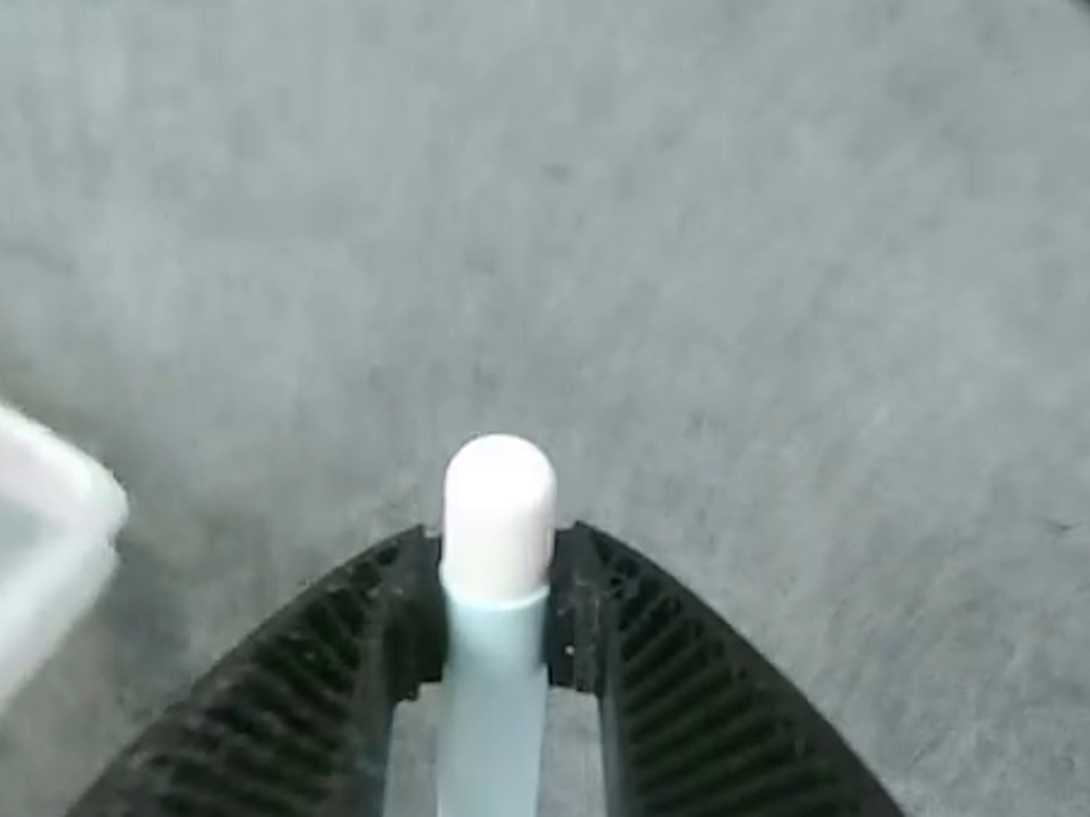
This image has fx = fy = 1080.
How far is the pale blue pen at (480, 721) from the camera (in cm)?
13.6
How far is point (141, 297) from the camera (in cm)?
30.2
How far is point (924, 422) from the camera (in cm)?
33.4
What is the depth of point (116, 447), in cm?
29.3
